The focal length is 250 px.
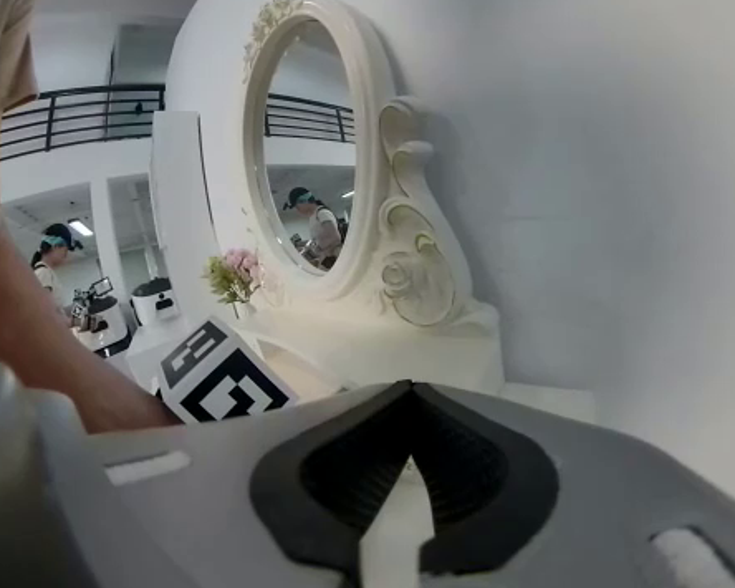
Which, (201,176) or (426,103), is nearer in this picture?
(426,103)

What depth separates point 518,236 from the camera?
0.878 feet

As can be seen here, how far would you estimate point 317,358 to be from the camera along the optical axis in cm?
39.7

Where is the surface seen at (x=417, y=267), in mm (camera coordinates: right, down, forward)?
(66, -35, 324)

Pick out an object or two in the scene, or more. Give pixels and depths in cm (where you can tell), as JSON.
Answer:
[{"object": "mirror", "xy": [317, 163]}, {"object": "flowers", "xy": [232, 279], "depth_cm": 80.2}]

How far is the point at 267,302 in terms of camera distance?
0.775 m

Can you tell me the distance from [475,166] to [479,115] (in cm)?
6.6

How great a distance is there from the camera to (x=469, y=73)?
0.223 meters

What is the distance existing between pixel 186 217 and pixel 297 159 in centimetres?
98.6

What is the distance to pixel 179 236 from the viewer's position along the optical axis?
1141mm

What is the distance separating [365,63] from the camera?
26.1 centimetres

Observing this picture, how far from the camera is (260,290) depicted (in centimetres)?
78.3

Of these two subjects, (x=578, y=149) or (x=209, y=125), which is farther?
(x=209, y=125)

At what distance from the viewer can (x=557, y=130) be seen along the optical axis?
189mm

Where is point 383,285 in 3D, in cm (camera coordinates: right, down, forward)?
(2.4, -1.3, 38.8)

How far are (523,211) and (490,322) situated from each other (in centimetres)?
14.5

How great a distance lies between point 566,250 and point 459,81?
255 millimetres

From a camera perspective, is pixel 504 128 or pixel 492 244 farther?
pixel 492 244
